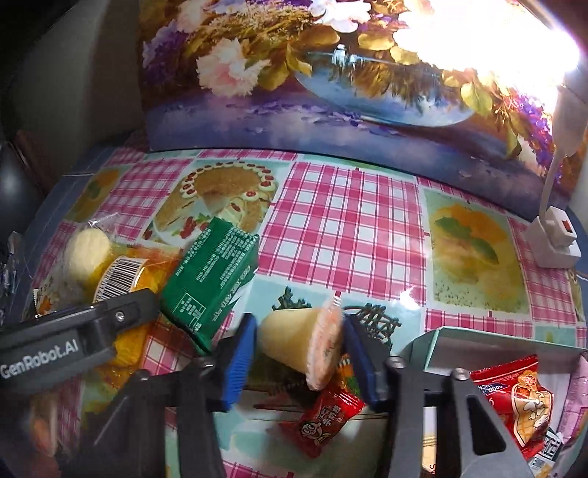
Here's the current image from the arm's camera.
What's the 3D distance point (115,294) to point (214,179)? I need it in centimeters. Format: JSON
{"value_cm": 14.6}

Is point (232,240) more than 5.4 cm from where the picture was taken? Format: JSON
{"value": true}

what's the real distance point (185,346) to point (140,375)
I need it in centimeters. Format: JSON
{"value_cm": 6.8}

Work out how far point (341,239) is from the camera's viewpoint. I need it in centimeters. Format: JSON
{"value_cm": 16.1}

between point (273,211) and point (214,179) which is further from camera
Format: JSON
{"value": "point (214,179)"}

How far from the camera would you say point (115,294) is? I need it in centimeters. Format: JSON
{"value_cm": 10.2}

How much distance separates the camera from point (185,346)? I need it in centimeters. Format: JSON
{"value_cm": 12.8}

camera to point (140,375) distance pls
I need it in centimeters. Format: JSON
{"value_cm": 6.2}

